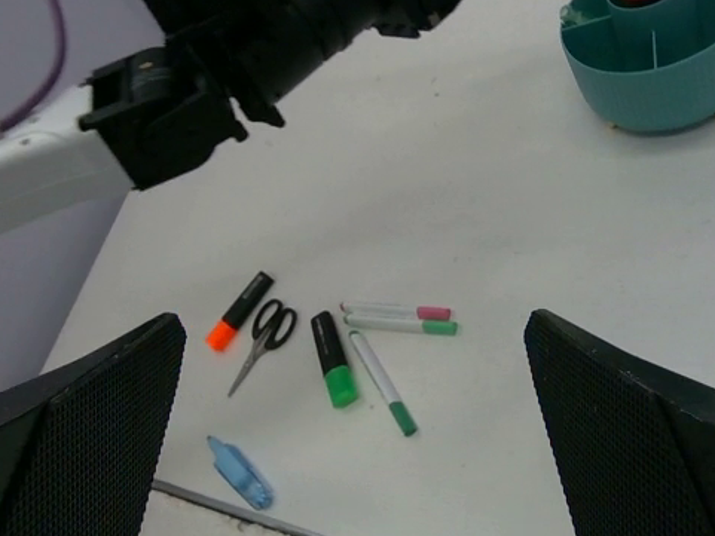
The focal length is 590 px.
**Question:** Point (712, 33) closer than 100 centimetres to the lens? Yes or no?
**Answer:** yes

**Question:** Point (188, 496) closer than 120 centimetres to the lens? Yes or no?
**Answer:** yes

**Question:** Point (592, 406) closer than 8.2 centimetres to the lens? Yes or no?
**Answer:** no

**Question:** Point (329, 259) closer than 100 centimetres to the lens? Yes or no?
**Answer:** yes

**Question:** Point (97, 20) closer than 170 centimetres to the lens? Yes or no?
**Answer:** yes

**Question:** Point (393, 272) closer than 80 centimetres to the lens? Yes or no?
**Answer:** yes

